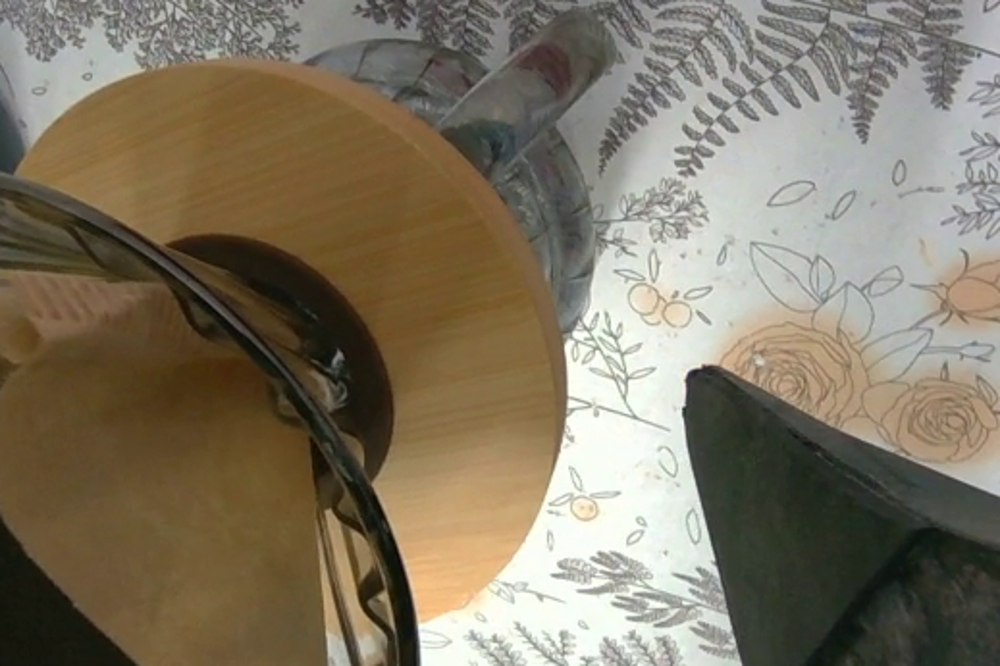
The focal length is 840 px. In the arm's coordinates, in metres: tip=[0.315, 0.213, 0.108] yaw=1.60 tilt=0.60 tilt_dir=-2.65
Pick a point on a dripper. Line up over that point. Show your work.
Dripper: at (397, 253)
Where the gripper would land: (448, 383)
Offset right in the picture ≈ -0.007 m
Offset up in the picture ≈ 0.025 m
Picture right, in the arm's axes = (cos(yaw), sin(yaw)) = (cos(1.60), sin(1.60)) = (-0.029, 1.000)
Picture up, in the arm's axes = (-sin(yaw), cos(yaw)) = (-1.000, -0.029)
Move = offset right × picture right + offset up × picture up = -0.007 × (-0.029, 1.000) + 0.025 × (-1.000, -0.029) = (-0.025, -0.008) m
Goal = tip + move = (0.315, 0.213) + (-0.025, -0.008) = (0.290, 0.205) m
Length of the move = √((-0.025)² + (-0.008)²) = 0.026 m
Lined up to begin with (within 0.02 m)? 0.026 ≥ 0.02, so no
